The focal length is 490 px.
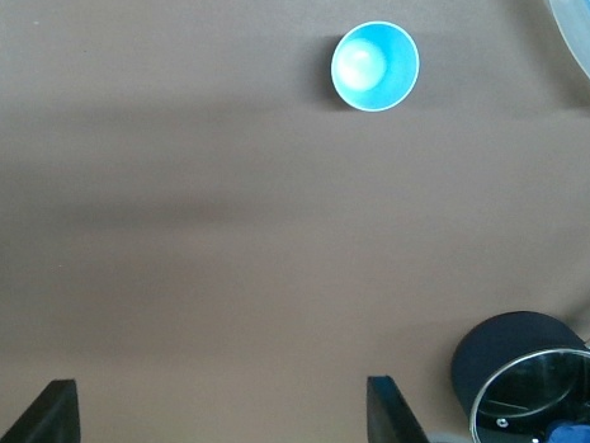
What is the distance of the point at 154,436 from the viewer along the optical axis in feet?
2.162

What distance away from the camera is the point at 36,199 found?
54.6 centimetres

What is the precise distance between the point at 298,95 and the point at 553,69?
262mm

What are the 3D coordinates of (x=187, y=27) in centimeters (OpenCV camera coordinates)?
(-11.2, -20.0, 49.2)

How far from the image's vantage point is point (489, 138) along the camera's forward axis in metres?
0.539

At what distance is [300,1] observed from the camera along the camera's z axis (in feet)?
1.602

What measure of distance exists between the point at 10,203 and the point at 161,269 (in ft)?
0.630

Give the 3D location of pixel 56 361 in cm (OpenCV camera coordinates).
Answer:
(-31.0, 18.1, 61.7)

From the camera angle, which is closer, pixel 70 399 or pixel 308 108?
pixel 70 399

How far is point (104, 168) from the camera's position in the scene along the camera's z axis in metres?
0.536

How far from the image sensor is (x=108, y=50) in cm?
49.6

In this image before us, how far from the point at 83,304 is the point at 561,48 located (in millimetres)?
606

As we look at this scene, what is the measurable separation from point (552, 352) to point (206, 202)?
15.59 inches

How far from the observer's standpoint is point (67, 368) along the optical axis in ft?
2.038

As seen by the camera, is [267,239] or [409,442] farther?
[267,239]

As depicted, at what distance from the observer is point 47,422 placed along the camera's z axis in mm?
124

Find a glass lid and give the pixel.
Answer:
(553, 396)
